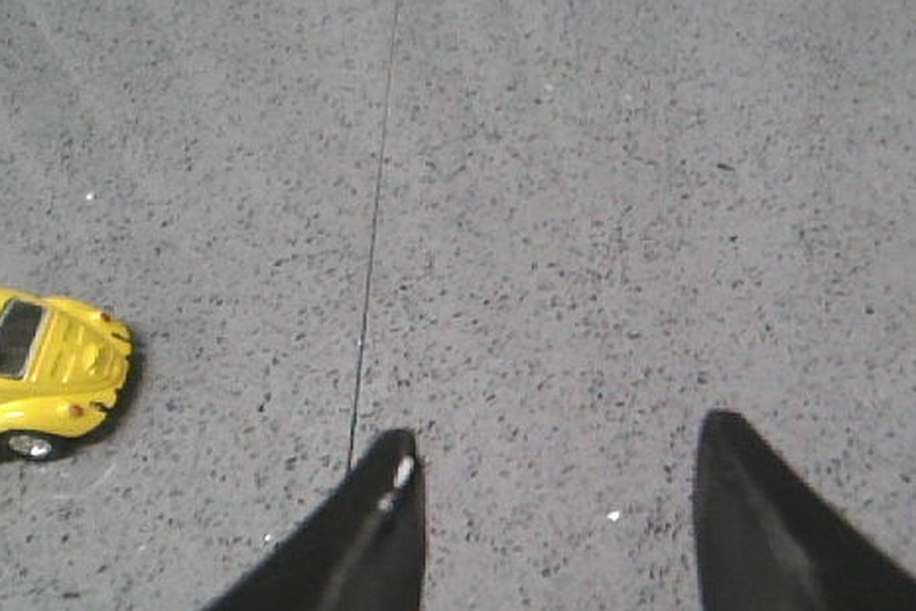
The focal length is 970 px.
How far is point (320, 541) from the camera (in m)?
0.086
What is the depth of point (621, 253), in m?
0.316
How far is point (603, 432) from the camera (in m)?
0.272
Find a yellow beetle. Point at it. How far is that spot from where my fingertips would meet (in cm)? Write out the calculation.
Where the fingertips would meet: pixel (577, 493), depth ~ 11.7 cm
Yellow beetle: pixel (28, 369), depth ~ 27.6 cm
Ahead = object depth - fingertip depth = 27.6 - 11.7 = 15.9 cm
Right of the fingertips ~ -15.1 cm
Down from the fingertips ~ 0.8 cm
Total distance = sqrt(ahead**2 + right**2 + down**2) = sqrt(15.9**2 + (-15.1)**2 + 0.8**2) = 21.9 cm
